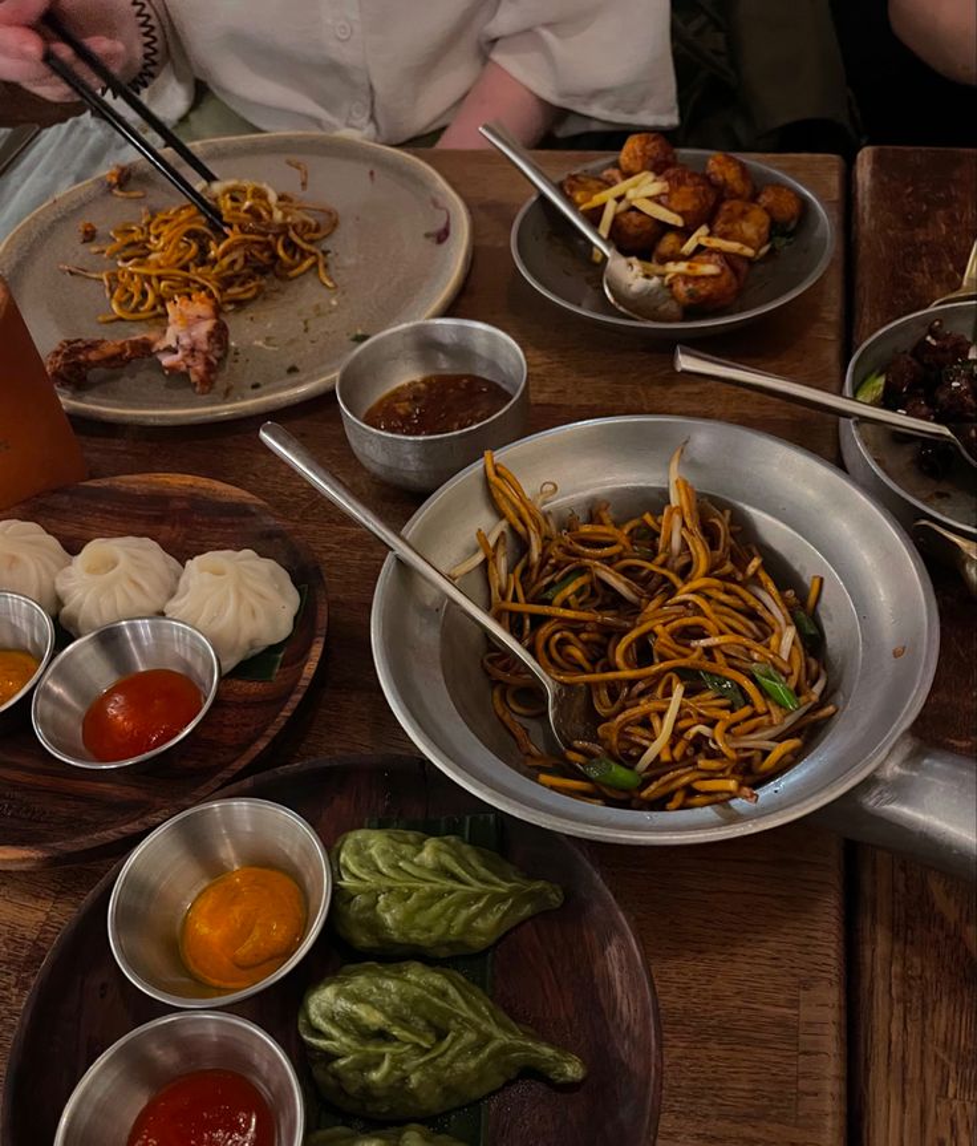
Comparing the metal serving spoon at pixel <556, 693> with the green spinach dumpling at pixel <416, 1043>, the nearer to the camera is the green spinach dumpling.
From the metal serving spoon at pixel <556, 693> to the ceramic plate at pixel <583, 278> it is 299 millimetres.
The estimated depth of the ceramic plate at pixel <583, 278> from the camera is 762 millimetres.
Looking through the camera, the stainless steel bowl at pixel <191, 871> is about 504 millimetres away.
